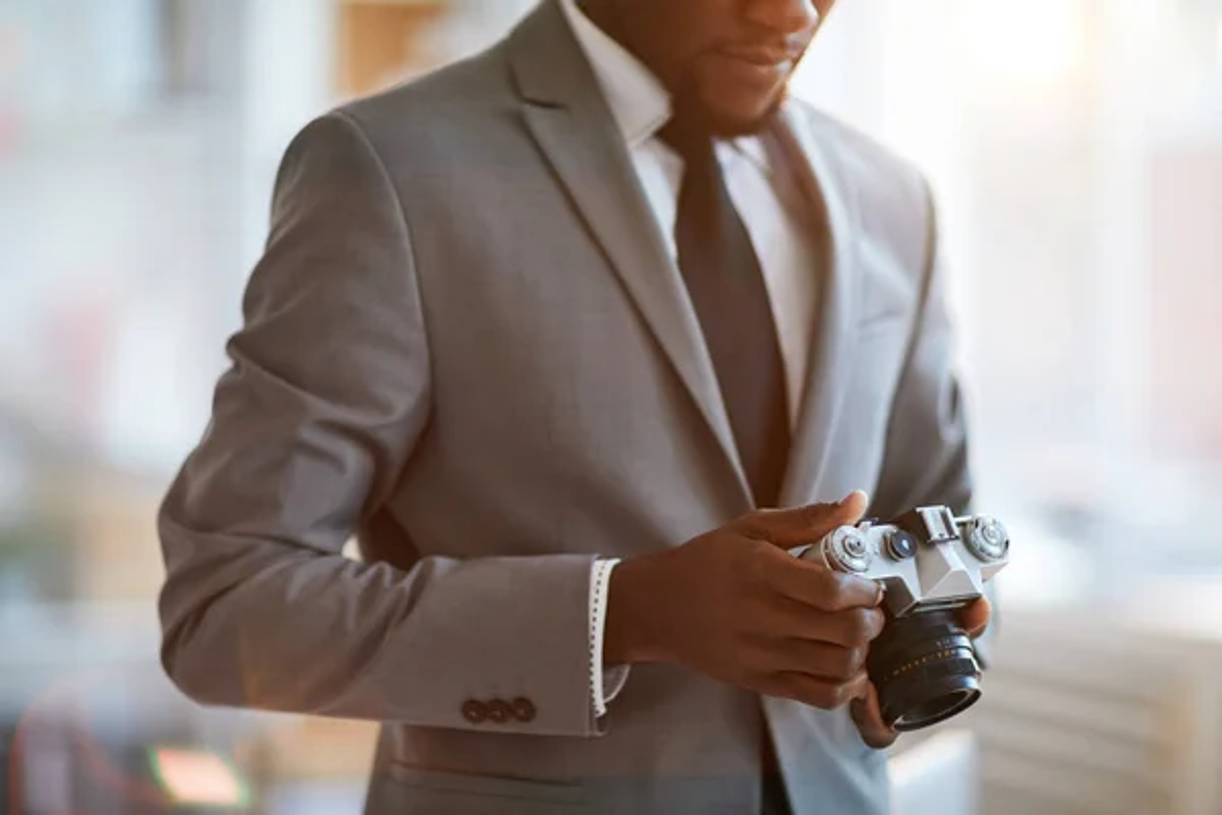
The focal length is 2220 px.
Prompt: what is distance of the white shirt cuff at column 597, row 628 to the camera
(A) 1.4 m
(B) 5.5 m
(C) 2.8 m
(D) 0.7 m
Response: (A)

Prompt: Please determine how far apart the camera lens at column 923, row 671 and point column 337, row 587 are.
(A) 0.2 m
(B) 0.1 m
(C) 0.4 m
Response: (C)

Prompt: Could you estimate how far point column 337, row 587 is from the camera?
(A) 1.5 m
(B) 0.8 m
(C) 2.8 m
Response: (A)

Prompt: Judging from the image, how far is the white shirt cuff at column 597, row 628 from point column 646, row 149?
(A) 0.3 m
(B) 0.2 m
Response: (A)

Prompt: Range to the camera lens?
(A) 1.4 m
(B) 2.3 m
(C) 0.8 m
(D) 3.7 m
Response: (A)

